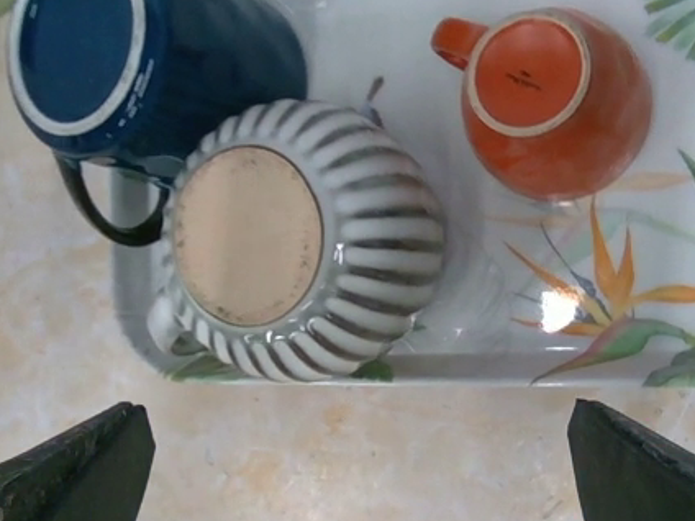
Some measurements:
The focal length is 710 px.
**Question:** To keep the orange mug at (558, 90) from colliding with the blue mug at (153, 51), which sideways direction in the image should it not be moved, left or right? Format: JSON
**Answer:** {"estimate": "left"}

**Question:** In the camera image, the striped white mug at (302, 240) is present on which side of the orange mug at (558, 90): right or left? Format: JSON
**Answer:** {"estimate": "left"}

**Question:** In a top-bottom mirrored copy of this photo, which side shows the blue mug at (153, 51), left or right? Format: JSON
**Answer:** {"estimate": "left"}

